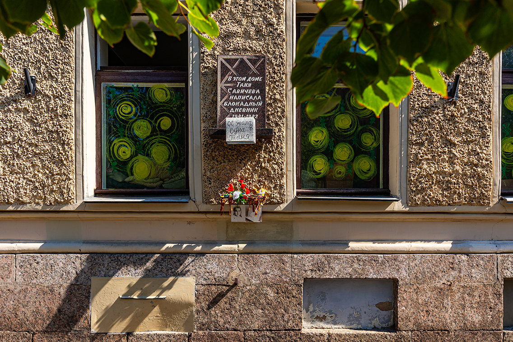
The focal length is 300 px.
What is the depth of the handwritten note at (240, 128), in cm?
324.4
